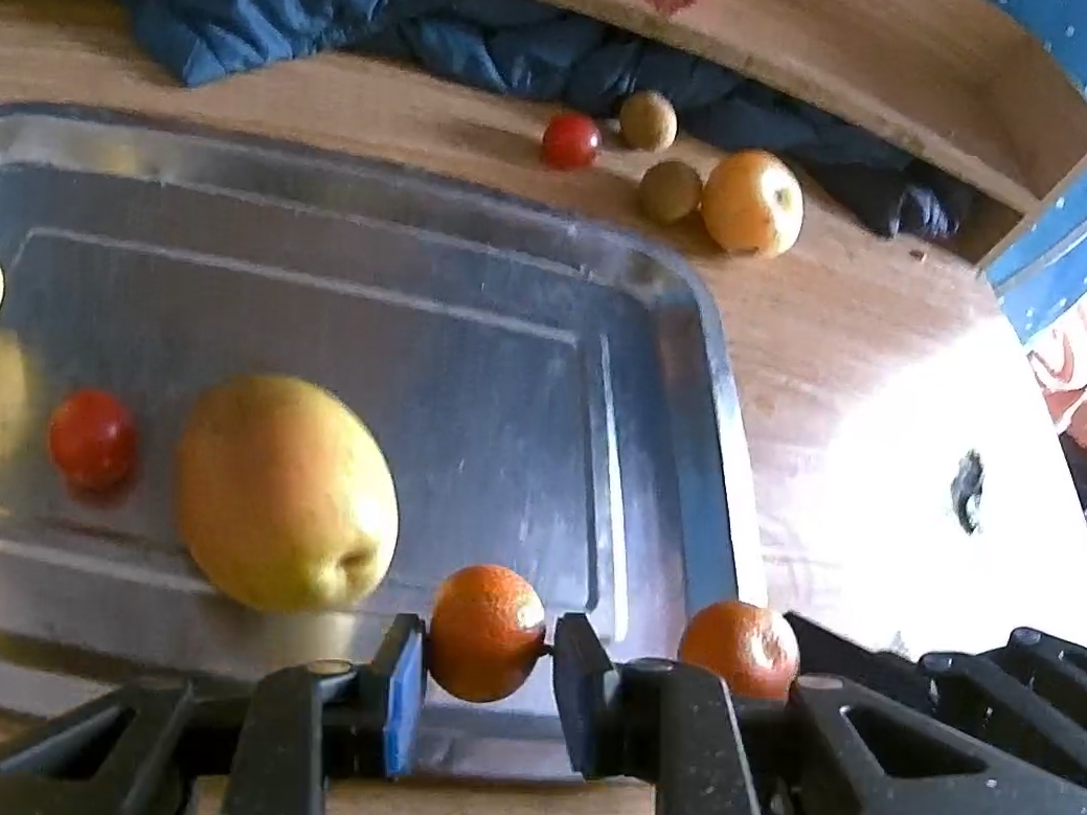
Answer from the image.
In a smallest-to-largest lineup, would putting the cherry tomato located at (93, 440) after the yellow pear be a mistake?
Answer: Yes
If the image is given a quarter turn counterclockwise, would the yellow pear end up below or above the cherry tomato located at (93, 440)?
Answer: Above
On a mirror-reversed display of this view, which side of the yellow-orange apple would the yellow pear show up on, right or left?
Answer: Right
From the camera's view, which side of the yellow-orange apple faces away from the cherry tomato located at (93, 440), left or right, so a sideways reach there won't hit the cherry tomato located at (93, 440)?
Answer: Right
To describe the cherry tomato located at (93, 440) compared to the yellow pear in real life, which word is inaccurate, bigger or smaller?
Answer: Bigger
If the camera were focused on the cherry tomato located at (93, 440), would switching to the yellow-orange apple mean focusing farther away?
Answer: Yes
